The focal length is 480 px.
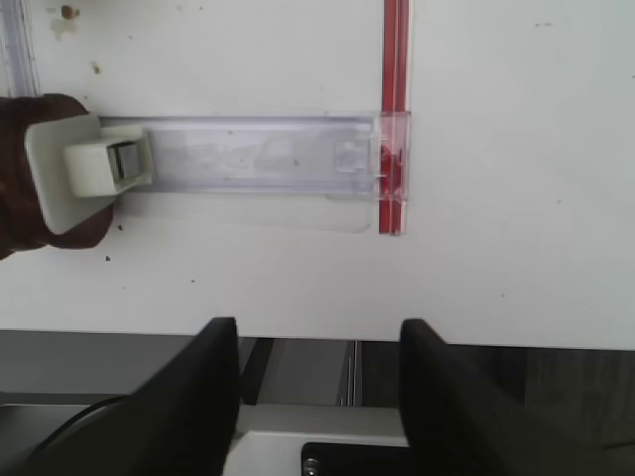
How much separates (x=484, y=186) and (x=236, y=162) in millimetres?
111

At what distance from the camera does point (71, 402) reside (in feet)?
1.50

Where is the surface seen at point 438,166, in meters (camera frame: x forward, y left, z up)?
(0.214, -0.052, 0.025)

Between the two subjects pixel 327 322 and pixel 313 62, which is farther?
pixel 327 322

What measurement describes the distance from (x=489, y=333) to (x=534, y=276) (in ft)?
0.12

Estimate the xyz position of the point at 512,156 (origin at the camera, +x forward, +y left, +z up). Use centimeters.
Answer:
(21.0, -8.3, 2.9)

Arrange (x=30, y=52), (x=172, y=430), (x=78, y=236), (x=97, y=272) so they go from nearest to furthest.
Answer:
(x=172, y=430)
(x=78, y=236)
(x=30, y=52)
(x=97, y=272)

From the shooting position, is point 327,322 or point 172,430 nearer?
point 172,430

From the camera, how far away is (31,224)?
0.18 m

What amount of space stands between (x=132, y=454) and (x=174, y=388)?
18 millimetres

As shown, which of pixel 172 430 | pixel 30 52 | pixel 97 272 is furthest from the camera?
pixel 97 272

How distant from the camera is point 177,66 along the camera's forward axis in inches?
8.25

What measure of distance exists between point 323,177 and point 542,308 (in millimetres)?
120

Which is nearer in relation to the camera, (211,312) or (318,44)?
(318,44)

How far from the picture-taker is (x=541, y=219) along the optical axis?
217 millimetres

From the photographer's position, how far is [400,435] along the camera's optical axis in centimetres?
22.4

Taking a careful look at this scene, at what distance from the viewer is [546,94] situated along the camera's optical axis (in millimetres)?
202

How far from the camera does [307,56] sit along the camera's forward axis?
20.4cm

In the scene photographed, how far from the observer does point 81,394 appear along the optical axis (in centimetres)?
46.4

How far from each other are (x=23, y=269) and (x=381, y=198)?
0.18 metres

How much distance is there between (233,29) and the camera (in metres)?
0.20

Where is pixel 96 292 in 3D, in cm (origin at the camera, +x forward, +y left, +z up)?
(24.5, 11.2, -3.5)

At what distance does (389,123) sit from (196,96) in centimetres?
8.5
